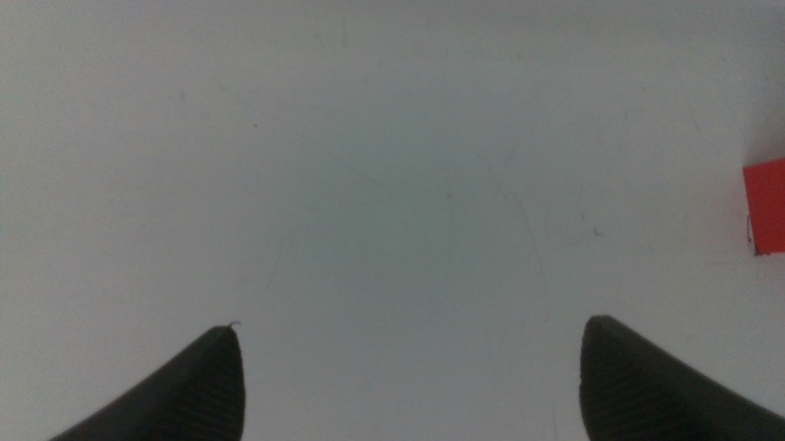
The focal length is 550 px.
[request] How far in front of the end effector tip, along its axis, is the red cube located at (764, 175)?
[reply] 0.203 m
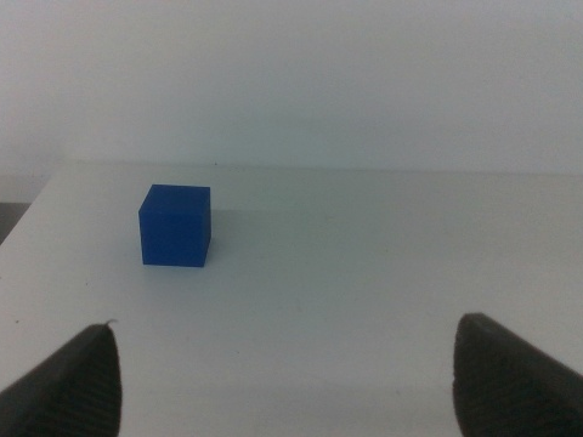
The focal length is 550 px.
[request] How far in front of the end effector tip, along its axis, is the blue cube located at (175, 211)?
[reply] 0.307 m
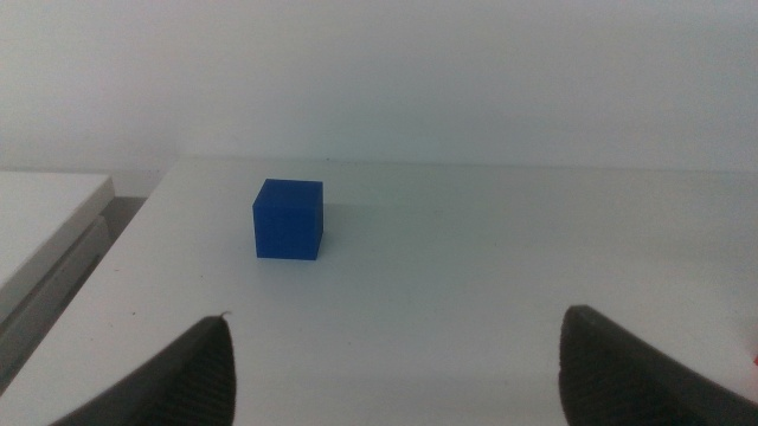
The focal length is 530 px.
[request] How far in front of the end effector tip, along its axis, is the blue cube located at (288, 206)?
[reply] 0.305 m
